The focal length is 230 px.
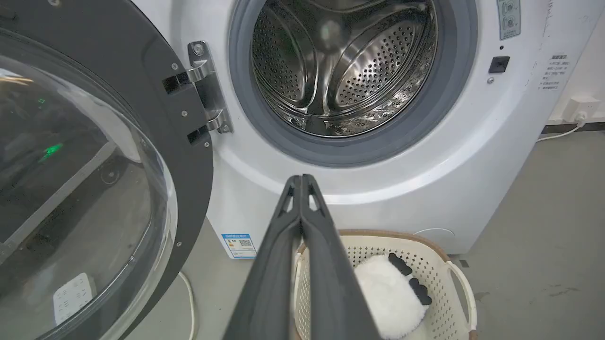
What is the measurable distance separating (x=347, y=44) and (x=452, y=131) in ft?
1.34

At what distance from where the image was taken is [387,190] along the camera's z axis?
447mm

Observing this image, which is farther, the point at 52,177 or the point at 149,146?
the point at 149,146

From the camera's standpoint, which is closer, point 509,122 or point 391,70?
point 509,122

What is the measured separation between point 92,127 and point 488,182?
22.86 inches

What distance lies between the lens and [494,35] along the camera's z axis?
28.3cm

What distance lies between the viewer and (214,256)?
66.3 centimetres

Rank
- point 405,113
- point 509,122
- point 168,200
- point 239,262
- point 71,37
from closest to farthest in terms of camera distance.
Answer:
point 71,37 → point 168,200 → point 509,122 → point 405,113 → point 239,262

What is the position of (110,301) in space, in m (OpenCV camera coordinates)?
(-0.226, 0.165, 0.265)

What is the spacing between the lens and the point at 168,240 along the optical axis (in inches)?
9.89

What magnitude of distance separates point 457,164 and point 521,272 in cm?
40.2

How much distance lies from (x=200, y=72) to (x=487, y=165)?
18.83 inches

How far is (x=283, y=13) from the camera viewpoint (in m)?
0.59

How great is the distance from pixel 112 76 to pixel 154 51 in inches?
2.08

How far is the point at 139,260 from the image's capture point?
28.3 cm

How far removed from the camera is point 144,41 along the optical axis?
0.24 metres

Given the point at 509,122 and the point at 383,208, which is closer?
the point at 509,122

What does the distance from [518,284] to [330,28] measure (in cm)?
78.6

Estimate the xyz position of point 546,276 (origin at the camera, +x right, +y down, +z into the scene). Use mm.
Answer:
(587, 271, 508)

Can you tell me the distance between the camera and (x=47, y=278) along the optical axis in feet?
0.77

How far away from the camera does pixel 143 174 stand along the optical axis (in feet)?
0.90

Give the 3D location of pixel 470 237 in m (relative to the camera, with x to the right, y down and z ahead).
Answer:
(0.387, 0.167, 0.508)

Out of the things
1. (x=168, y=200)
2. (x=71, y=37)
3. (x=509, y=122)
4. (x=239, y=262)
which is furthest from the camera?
(x=239, y=262)
